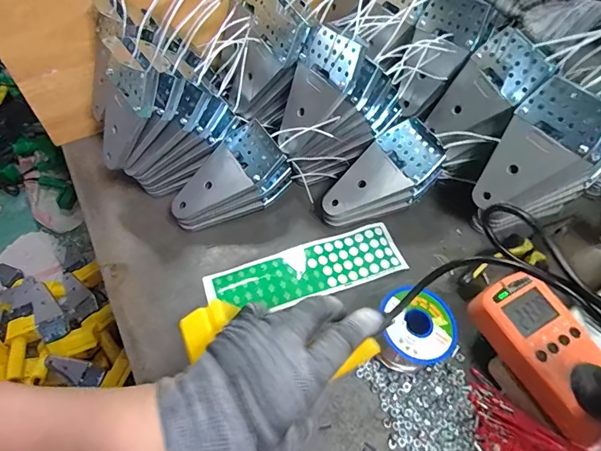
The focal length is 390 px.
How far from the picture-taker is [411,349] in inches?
14.05

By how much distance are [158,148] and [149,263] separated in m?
0.129

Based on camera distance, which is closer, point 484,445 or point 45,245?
point 484,445

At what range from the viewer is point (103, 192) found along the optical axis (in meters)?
0.462

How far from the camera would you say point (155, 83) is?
1.095 ft

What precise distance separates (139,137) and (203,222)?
120mm

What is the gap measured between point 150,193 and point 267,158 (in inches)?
6.27

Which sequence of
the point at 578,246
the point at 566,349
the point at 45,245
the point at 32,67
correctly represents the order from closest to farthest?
the point at 566,349 < the point at 32,67 < the point at 578,246 < the point at 45,245

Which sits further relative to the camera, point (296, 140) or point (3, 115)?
point (3, 115)

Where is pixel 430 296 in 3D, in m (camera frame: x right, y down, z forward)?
(0.119, 0.064, 0.386)

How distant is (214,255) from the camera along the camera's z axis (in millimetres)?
447

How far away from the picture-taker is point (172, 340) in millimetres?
388

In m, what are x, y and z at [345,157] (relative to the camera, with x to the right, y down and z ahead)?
(0.054, -0.084, 0.479)

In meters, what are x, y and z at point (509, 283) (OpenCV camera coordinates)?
(0.187, 0.050, 0.381)

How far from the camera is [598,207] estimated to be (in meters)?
0.531

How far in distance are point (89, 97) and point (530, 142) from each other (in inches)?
19.50

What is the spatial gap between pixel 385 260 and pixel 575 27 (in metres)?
0.289

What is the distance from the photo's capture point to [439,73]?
441 mm

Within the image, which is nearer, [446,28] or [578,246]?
[446,28]

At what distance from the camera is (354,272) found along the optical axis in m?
0.452

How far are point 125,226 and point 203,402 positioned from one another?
0.264 meters

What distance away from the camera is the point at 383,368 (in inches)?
15.82

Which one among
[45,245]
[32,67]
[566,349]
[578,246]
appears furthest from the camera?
[45,245]
